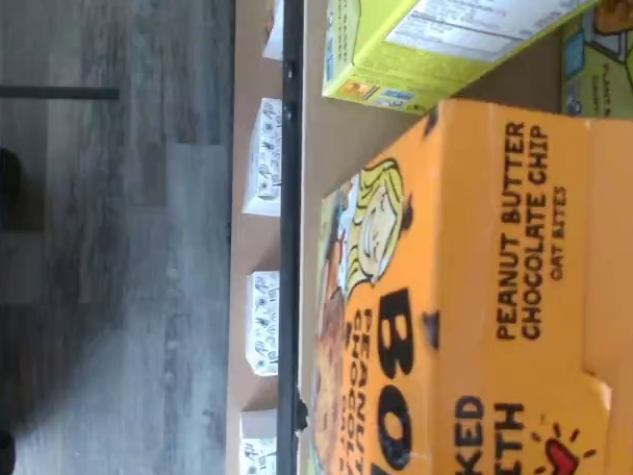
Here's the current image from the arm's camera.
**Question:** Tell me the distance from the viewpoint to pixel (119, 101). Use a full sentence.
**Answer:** From the viewpoint of this photo, pixel (119, 101) is 38.6 inches away.

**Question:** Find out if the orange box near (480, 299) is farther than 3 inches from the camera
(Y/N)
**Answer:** Y

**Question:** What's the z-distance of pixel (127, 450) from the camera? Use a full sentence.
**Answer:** The range from the camera to pixel (127, 450) is 36.8 inches.

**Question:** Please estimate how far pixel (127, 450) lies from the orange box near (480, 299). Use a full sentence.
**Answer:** Measured in 3D, the distance from pixel (127, 450) to the orange box near (480, 299) is 36.0 inches.

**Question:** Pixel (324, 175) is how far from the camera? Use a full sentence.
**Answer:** In this image, the depth of pixel (324, 175) is roughly 11.1 inches.

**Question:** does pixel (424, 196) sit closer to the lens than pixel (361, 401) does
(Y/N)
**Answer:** Y

